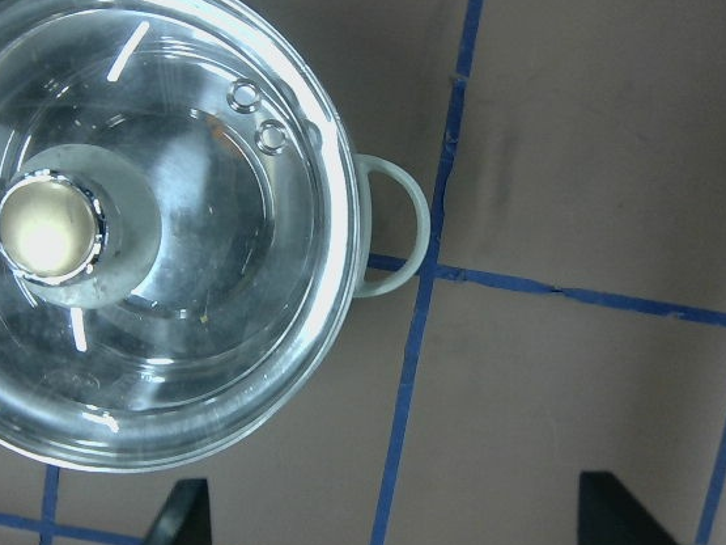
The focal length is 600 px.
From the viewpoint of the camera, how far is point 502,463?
0.449 meters

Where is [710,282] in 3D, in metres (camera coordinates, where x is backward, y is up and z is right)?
(-0.433, -0.007, 0.247)

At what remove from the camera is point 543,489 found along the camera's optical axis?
0.452 meters

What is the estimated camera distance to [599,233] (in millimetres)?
428

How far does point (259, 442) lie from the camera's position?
0.446m

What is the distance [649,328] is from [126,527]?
41.2 cm

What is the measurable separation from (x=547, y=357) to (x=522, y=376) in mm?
23

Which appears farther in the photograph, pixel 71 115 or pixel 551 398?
pixel 551 398

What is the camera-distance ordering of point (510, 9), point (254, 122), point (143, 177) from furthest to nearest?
point (510, 9) > point (254, 122) > point (143, 177)

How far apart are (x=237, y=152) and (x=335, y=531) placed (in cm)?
28.6

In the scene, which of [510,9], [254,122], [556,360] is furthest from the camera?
[556,360]

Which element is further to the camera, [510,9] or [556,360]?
[556,360]

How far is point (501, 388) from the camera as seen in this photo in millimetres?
442

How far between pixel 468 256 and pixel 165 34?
0.242 meters

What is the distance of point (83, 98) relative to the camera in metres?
0.357

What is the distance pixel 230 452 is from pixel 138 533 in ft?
0.316

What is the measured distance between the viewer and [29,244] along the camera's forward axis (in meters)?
0.230

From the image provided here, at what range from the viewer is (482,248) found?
429 millimetres

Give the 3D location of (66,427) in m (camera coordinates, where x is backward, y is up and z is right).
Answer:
(-0.306, -0.079, -0.151)

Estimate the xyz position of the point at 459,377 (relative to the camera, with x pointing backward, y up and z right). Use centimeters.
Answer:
(-44.1, -7.6, 7.0)

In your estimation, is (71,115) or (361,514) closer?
(71,115)

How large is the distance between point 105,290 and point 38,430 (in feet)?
0.339

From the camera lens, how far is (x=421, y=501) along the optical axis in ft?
1.484
